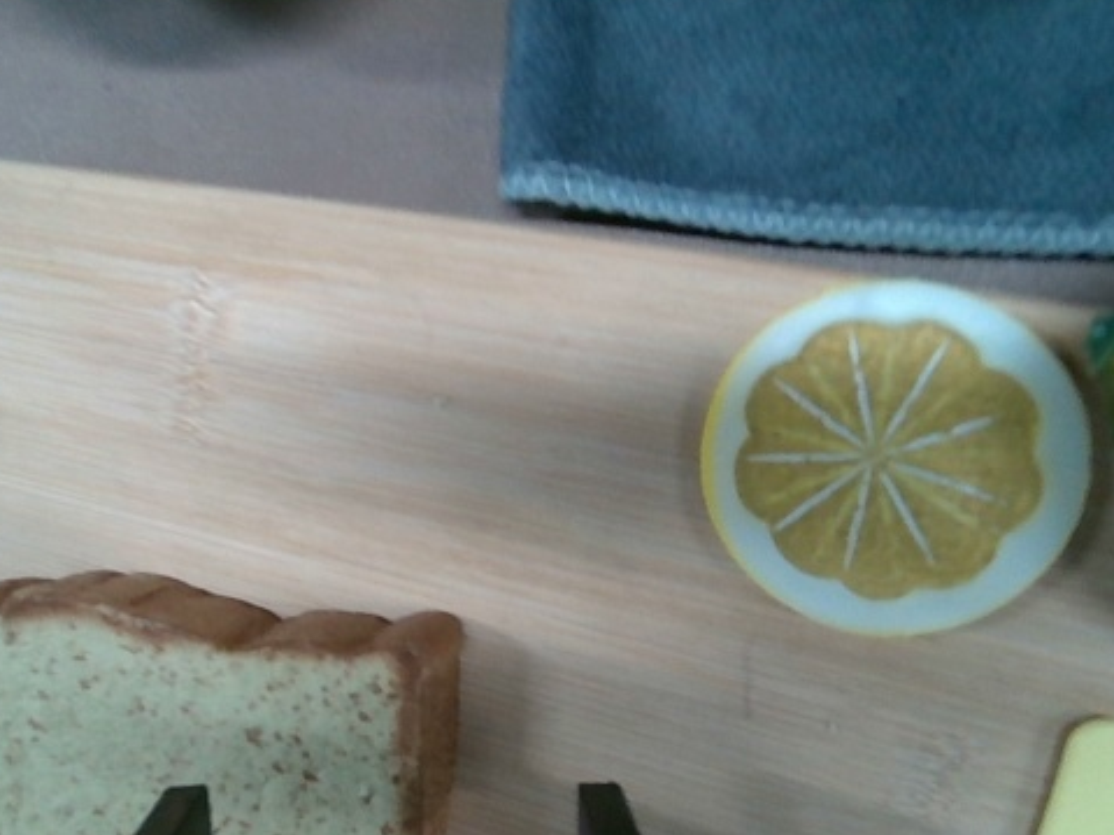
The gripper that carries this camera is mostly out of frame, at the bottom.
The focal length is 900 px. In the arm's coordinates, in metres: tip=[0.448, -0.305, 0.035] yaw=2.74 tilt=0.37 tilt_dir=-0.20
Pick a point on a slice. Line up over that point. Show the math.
Slice: at (59, 701)
Spot straight below the gripper: (418, 787)
Gap right in the picture ≈ -0.087 m
Gap up in the picture ≈ 0.005 m
Picture right, in the arm's axes = (cos(yaw), sin(yaw)) = (cos(2.74), sin(2.74)) = (-0.920, 0.391)
Picture up, in the arm's axes = (-sin(yaw), cos(yaw)) = (-0.391, -0.920)
Move = gap right * picture right + gap up * picture up = -0.087 * (-0.920, 0.391) + 0.005 * (-0.391, -0.920) = (0.078, -0.039) m
Target = tip + move = (0.448, -0.305) + (0.078, -0.039) = (0.526, -0.344) m
Length of the move = sqrt(0.078^2 + (-0.039)^2) = 0.087 m
Already lined up (within 0.02 m)? 0.087 >= 0.02, so no
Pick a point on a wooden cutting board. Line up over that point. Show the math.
Wooden cutting board: at (275, 403)
Spot straight below the gripper: (418, 787)
Gap right in the picture ≈ -0.038 m
Gap up in the picture ≈ 0.072 m
Picture right, in the arm's axes = (cos(yaw), sin(yaw)) = (cos(2.74), sin(2.74)) = (-0.920, 0.391)
Picture up, in the arm's axes = (-sin(yaw), cos(yaw)) = (-0.391, -0.920)
Move = gap right * picture right + gap up * picture up = -0.038 * (-0.920, 0.391) + 0.072 * (-0.391, -0.920) = (0.007, -0.081) m
Target = tip + move = (0.448, -0.305) + (0.007, -0.081) = (0.455, -0.386) m
Length of the move = sqrt(0.007^2 + (-0.081)^2) = 0.081 m
Already lined up (within 0.02 m)? 0.081 >= 0.02, so no
